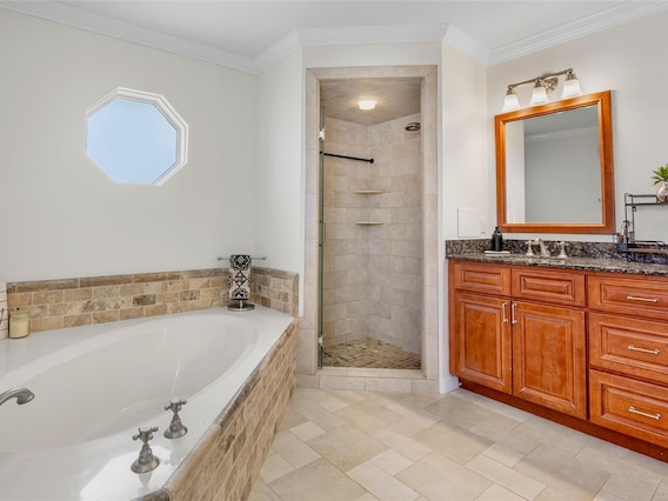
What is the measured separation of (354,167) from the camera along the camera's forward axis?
3642 millimetres

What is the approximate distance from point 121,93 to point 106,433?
2127mm

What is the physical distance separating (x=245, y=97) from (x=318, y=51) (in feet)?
2.46

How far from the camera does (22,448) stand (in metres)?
1.36

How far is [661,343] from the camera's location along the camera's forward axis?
1715 millimetres

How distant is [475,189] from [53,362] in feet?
9.25

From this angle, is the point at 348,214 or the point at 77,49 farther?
the point at 348,214

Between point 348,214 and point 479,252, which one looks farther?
point 348,214

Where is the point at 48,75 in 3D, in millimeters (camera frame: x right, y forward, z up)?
(-1739, 2139, 1065)

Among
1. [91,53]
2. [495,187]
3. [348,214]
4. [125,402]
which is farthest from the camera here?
[348,214]

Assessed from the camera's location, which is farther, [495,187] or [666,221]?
[495,187]

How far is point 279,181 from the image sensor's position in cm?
275

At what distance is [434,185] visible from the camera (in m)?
2.53

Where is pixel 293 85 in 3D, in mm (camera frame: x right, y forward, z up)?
(-300, 2623, 1219)

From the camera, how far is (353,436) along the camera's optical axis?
76.1 inches

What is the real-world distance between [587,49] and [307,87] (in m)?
1.89

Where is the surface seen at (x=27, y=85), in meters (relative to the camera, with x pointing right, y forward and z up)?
(-1.82, 2.08, 0.98)

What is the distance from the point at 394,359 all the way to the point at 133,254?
221 cm

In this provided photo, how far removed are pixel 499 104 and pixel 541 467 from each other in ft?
8.03

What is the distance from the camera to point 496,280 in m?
2.29

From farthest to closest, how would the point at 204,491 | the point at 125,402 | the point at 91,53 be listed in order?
the point at 91,53 > the point at 125,402 > the point at 204,491

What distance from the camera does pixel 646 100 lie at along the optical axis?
219 centimetres

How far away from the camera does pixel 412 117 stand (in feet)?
11.0
